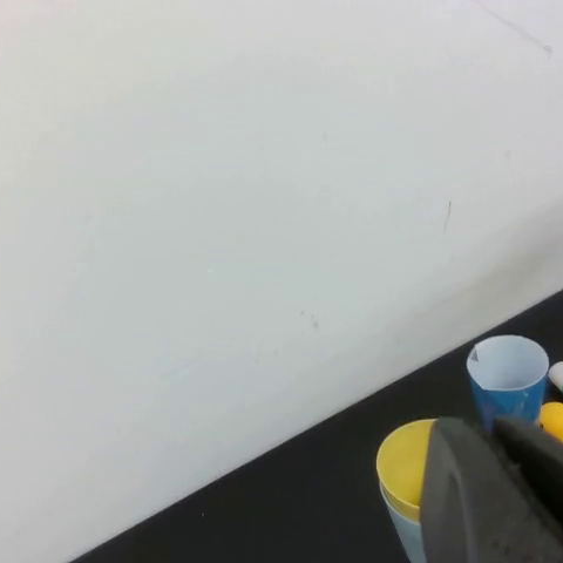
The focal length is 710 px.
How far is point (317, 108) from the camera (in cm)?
54.9
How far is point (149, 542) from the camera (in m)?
0.65
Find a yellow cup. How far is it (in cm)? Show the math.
Location: (401, 454)
Endpoints: (395, 507), (407, 424)
Size in the image = sqrt((407 - 395)^2 + (507 - 424)^2) = 84 px
Actual size: about 6.0 cm
Distance from the camera = focal length * actual size / size in the image = 710 * 6.0 / 84 = 50.7 cm
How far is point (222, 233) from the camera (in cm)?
56.5
